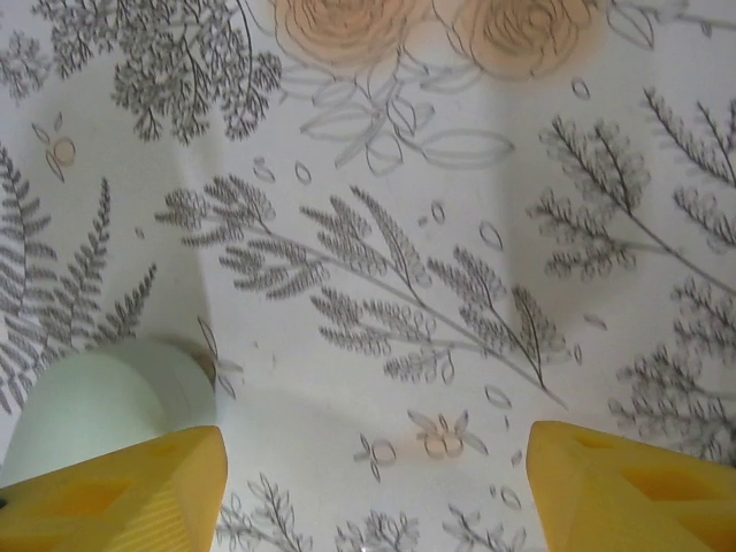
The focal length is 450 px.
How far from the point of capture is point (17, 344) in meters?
0.13

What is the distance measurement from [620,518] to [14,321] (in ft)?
0.52

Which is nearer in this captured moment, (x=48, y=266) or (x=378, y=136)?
(x=378, y=136)

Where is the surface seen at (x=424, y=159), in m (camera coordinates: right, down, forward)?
(0.012, -0.027, 0.105)

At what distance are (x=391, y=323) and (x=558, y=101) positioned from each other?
0.06m

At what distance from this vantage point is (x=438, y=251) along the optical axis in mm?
105

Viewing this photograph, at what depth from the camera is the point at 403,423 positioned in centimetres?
10.8

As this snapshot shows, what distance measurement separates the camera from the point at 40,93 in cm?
12.7

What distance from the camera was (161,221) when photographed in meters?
0.12

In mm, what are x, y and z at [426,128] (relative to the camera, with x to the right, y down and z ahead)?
(13, -34, 104)

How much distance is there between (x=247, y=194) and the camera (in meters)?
0.11

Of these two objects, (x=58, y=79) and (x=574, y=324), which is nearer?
(x=574, y=324)

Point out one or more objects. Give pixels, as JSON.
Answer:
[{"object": "pale mint charging case", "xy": [98, 397]}]

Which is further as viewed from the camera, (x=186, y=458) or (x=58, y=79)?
(x=58, y=79)

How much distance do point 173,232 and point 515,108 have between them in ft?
0.30

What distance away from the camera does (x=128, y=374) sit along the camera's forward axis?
0.10 meters

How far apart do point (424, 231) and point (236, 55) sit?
0.217ft

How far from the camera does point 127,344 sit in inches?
4.59
